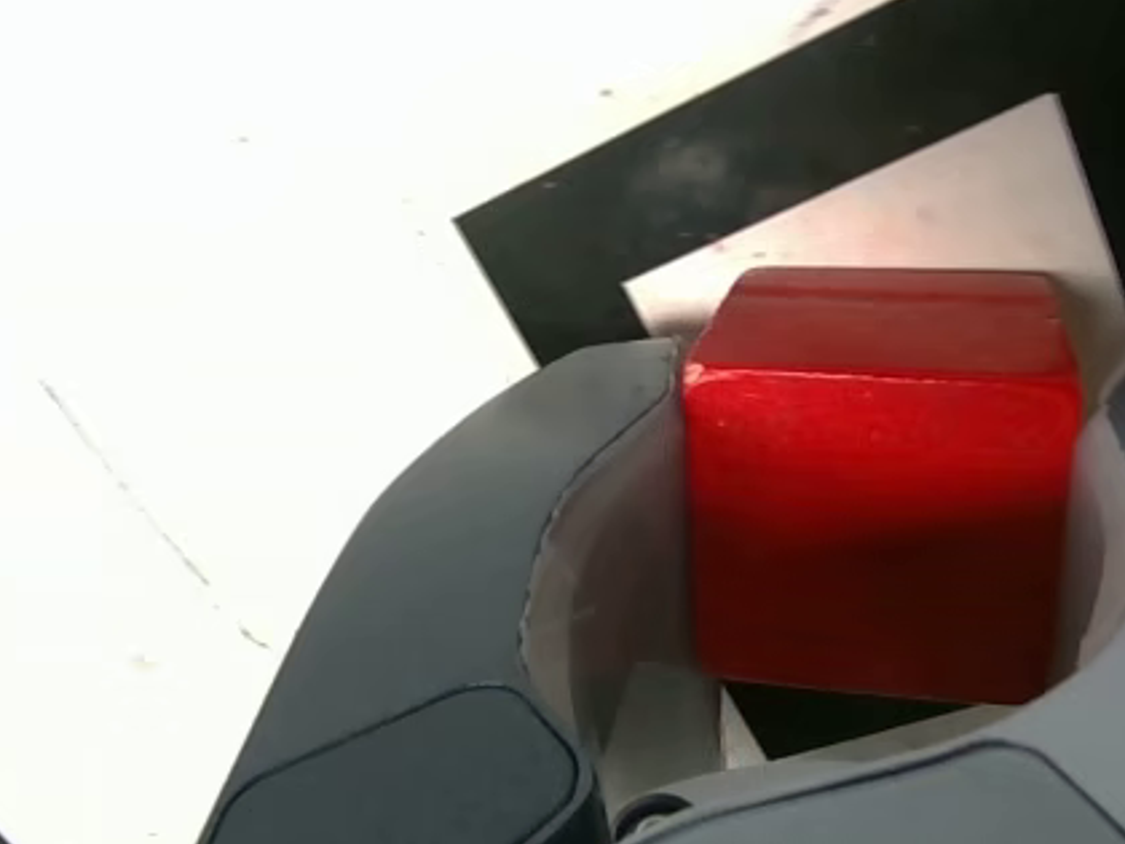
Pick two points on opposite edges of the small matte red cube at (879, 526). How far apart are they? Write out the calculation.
Physical span ≈ 5.3 cm
Endpoints: (876, 693), (884, 273)
Span in the image = √((884 - 876)² + (693 - 273)²) = 420 px
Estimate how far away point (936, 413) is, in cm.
10.6
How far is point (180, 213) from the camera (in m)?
0.153
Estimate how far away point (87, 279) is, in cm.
16.0
